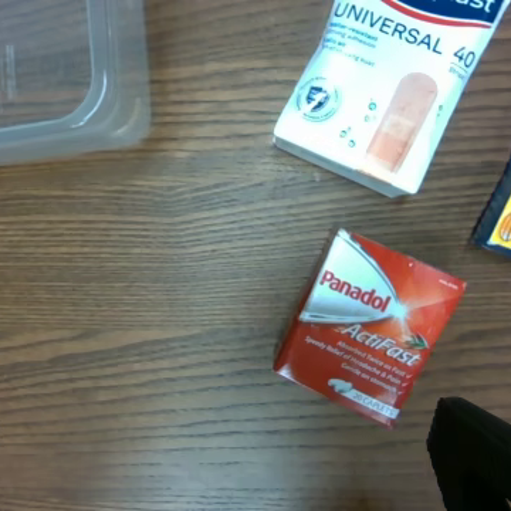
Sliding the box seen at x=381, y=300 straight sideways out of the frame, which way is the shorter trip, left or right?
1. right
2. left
1
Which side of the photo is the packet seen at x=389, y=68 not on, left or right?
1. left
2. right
1
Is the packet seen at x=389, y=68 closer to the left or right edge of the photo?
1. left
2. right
2
